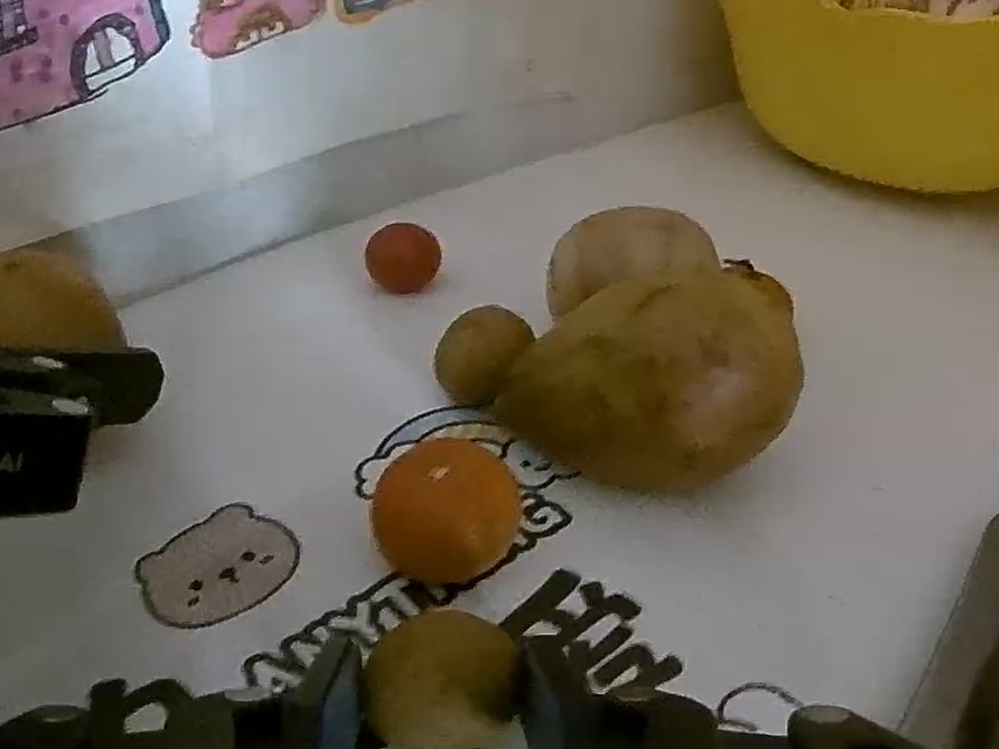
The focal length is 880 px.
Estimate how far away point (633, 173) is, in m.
0.363
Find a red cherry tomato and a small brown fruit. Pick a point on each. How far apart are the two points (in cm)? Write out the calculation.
Red cherry tomato: at (403, 257), depth ≈ 28.0 cm
Small brown fruit: at (484, 350), depth ≈ 22.8 cm
Offset in the image plane ≈ 4.4 cm
Depth offset = 28.0 - 22.8 = 5.2 cm
Total distance = √(offset in the image plane² + depth offset²) = √(4.4² + 5.2²) = 6.8 cm
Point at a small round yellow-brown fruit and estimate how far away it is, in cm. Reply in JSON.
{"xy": [440, 680], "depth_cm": 13.0}
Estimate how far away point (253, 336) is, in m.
0.271
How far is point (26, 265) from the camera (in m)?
0.208
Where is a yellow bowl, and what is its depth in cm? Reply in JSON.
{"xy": [893, 97], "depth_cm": 29.5}
